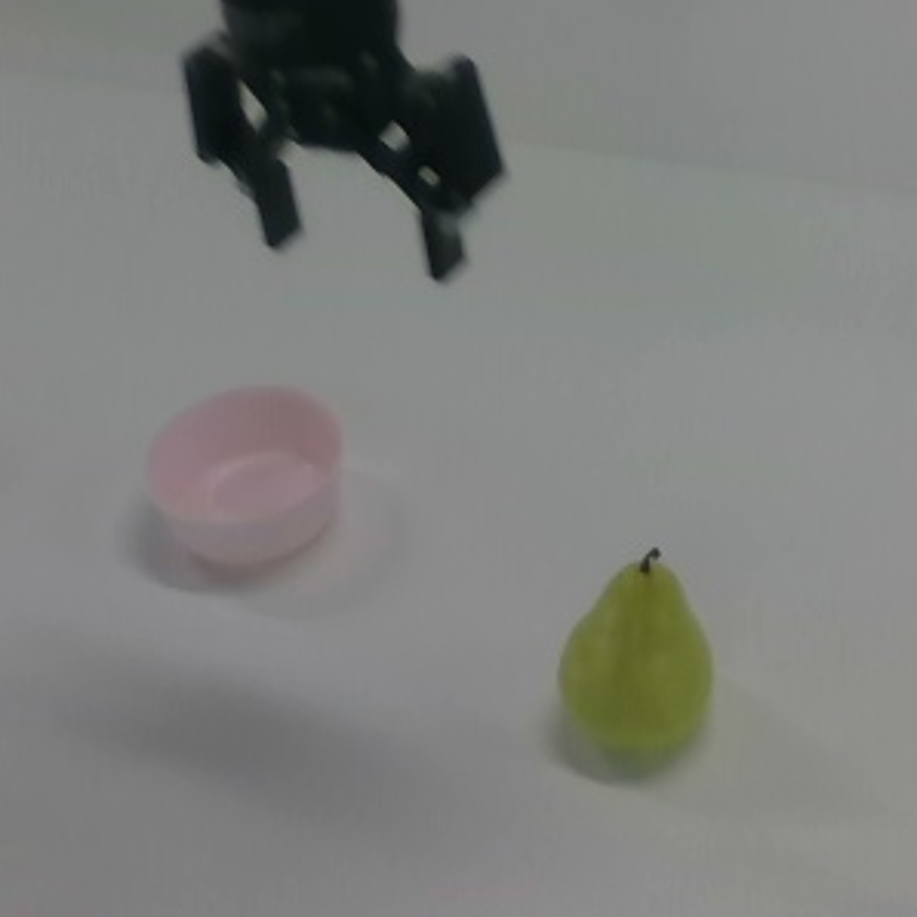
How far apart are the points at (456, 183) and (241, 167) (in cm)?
11.8
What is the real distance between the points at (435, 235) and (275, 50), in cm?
11.0
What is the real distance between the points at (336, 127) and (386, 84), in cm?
3.1
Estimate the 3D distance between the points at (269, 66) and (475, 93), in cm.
8.6
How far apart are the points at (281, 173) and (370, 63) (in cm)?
10.8
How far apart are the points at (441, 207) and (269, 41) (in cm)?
10.4
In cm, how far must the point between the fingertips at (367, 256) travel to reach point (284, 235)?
4.4
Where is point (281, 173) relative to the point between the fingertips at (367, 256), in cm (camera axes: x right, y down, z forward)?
-4.0, -3.8, 0.9
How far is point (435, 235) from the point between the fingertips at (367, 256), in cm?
5.7
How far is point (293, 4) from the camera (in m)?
0.74
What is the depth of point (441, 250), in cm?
81.0
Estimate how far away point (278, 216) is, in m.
0.86
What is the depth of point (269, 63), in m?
0.76
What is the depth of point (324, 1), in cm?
74.6
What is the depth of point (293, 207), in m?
0.87
